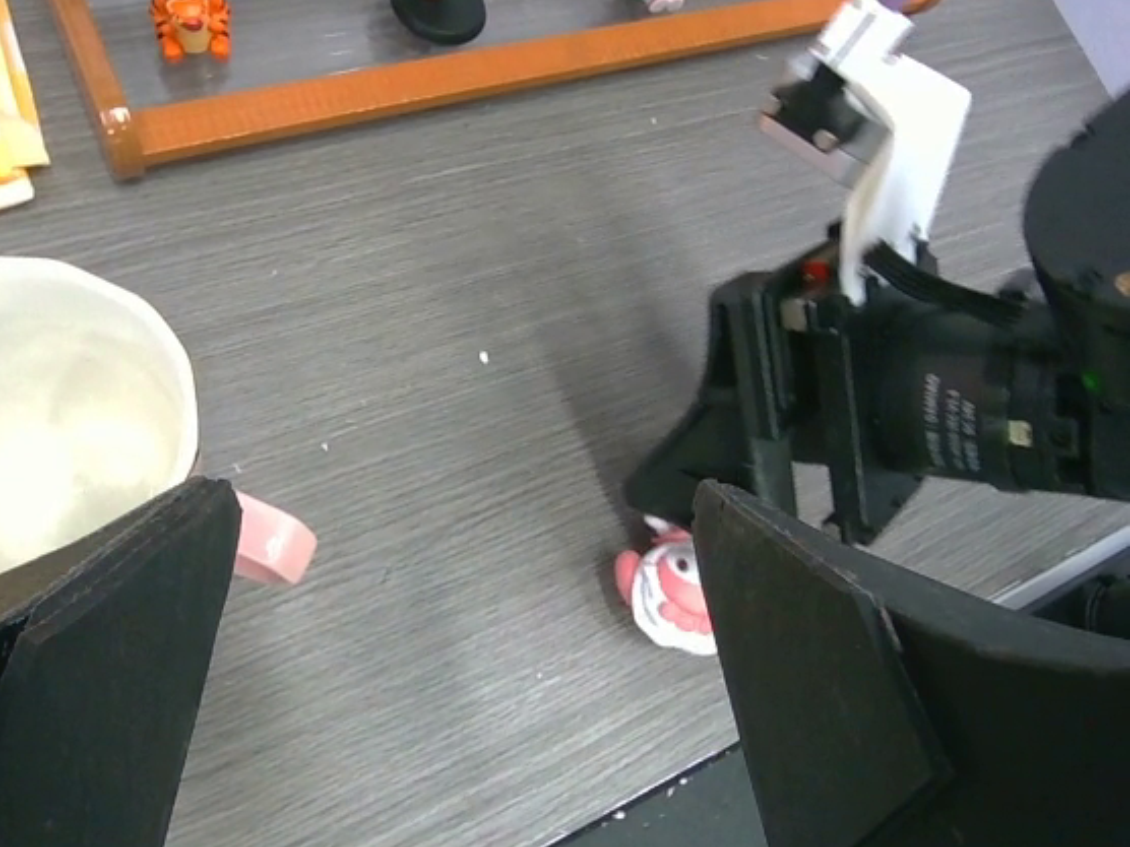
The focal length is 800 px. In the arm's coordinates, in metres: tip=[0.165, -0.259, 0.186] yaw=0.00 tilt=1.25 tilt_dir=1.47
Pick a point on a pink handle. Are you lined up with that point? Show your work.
Pink handle: at (279, 547)
Spot straight below the gripper: (335, 607)
Gap right in the picture ≈ -0.029 m
Gap up in the picture ≈ 0.004 m
Picture right, in the arm's axes = (cos(yaw), sin(yaw)) = (cos(0.00), sin(0.00)) = (1.000, 0.000)
Picture up, in the arm's axes = (-sin(yaw), cos(yaw)) = (0.000, 1.000)
Move = gap right · picture right + gap up · picture up = -0.029 · (1.000, 0.000) + 0.004 · (0.000, 1.000) = (-0.029, 0.004) m
New position = tip + move = (0.165, -0.259) + (-0.029, 0.004) = (0.136, -0.255) m
Distance to move = √((-0.029)² + 0.004²) = 0.029 m
Lined up (within 0.02 m)? 0.029 ≥ 0.02, so no
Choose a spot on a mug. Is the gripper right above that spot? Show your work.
Mug: at (13, 395)
Spot straight below the gripper: (335, 607)
Gap right in the picture ≈ -0.110 m
Gap up in the picture ≈ 0.056 m
Picture right, in the arm's axes = (cos(yaw), sin(yaw)) = (cos(0.00), sin(0.00)) = (1.000, 0.000)
Picture up, in the arm's axes = (-sin(yaw), cos(yaw)) = (0.000, 1.000)
Move = gap right · picture right + gap up · picture up = -0.110 · (1.000, 0.000) + 0.056 · (0.000, 1.000) = (-0.110, 0.056) m
New position = tip + move = (0.165, -0.259) + (-0.110, 0.056) = (0.055, -0.203) m
Distance to move = √((-0.110)² + 0.056²) = 0.123 m
Lined up (within 0.02 m)? 0.123 ≥ 0.02, so no
